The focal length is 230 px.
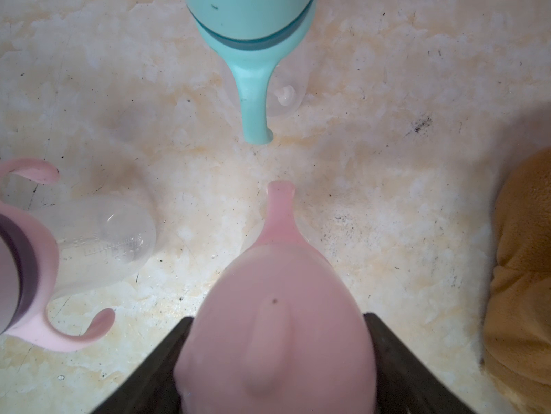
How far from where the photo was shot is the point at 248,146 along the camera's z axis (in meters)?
0.247

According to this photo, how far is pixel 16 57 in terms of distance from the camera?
9.96 inches

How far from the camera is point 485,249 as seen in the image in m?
0.245

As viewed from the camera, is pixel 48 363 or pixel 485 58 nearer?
pixel 485 58

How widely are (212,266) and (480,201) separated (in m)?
0.293

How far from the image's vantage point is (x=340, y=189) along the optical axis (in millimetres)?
246

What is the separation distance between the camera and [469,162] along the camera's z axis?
241 mm

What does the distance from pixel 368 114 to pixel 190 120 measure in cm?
19.0

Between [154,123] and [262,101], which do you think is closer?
[262,101]

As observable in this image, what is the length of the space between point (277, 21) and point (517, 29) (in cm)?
29.4

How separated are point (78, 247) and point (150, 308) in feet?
0.335

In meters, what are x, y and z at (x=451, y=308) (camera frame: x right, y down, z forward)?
(0.190, 0.101, 0.249)

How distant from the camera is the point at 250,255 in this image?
86mm

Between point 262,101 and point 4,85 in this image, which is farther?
point 4,85

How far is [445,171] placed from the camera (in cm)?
24.2

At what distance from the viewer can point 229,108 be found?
0.246 metres

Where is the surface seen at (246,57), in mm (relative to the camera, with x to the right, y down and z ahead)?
(-16, -75, 123)

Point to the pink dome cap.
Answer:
(276, 344)
